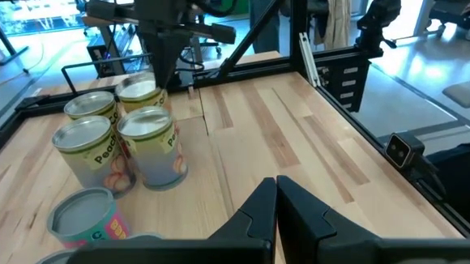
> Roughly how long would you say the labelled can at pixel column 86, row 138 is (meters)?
0.100 m
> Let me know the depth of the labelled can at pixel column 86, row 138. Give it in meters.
0.315 m
